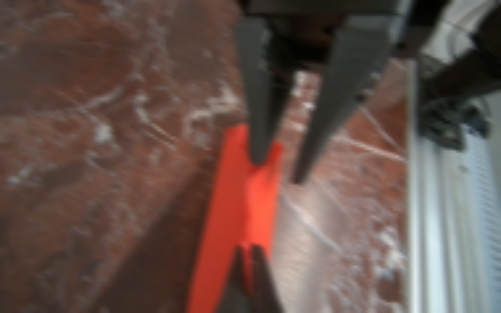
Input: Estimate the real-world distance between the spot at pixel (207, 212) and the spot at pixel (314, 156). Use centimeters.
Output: 11.5 cm
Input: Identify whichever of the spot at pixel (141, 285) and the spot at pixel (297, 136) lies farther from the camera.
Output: the spot at pixel (297, 136)
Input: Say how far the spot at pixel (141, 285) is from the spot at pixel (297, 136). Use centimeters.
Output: 20.5 cm
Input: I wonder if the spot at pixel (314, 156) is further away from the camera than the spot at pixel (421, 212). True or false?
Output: false
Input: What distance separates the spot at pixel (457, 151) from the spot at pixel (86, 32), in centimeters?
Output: 53.7 cm
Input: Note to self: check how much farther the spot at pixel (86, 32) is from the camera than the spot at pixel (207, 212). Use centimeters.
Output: 5.3 cm
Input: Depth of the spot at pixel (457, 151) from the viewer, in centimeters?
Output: 26.3 cm
